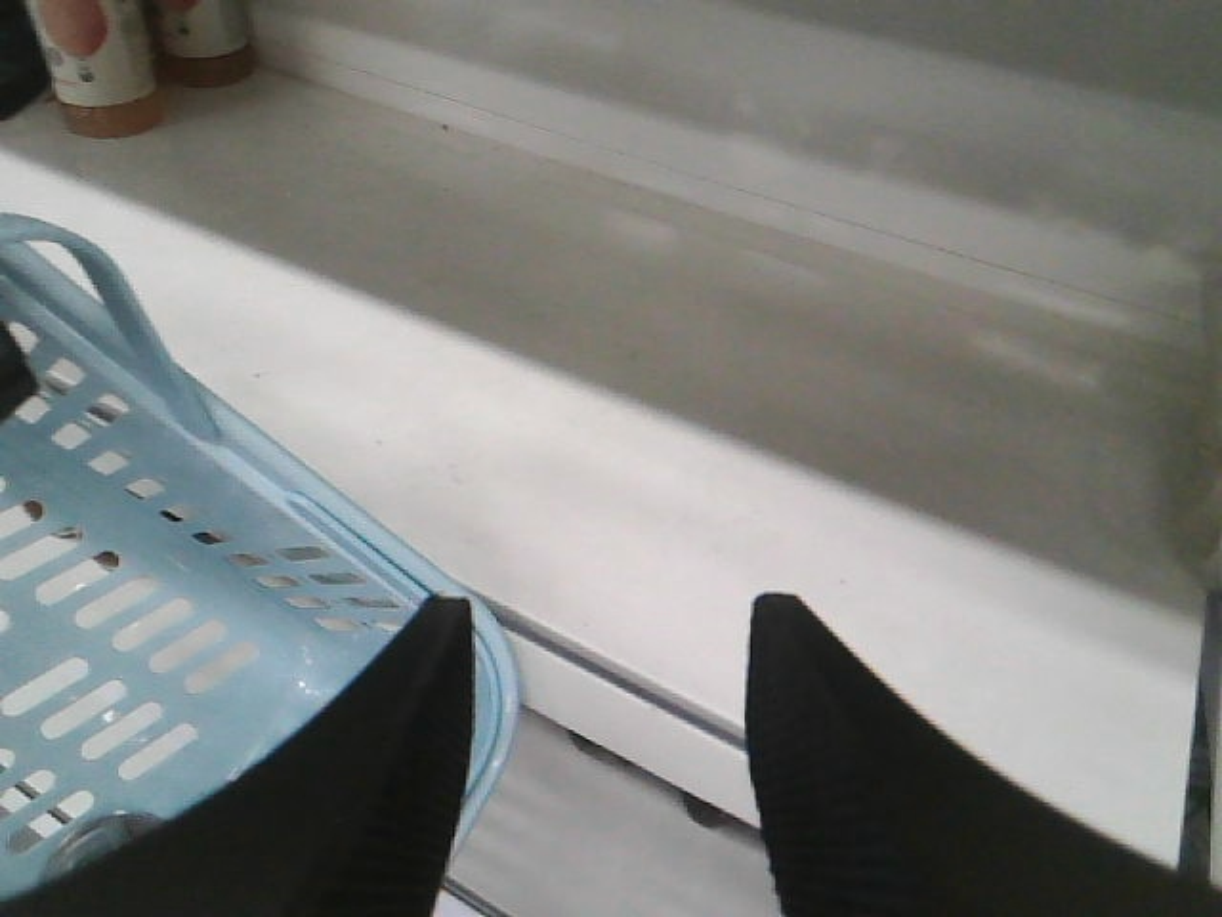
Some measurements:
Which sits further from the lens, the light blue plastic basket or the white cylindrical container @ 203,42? The white cylindrical container
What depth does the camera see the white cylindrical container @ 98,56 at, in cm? Roughly 61.0 cm
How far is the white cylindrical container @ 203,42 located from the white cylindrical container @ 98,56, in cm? Roughly 10.0 cm
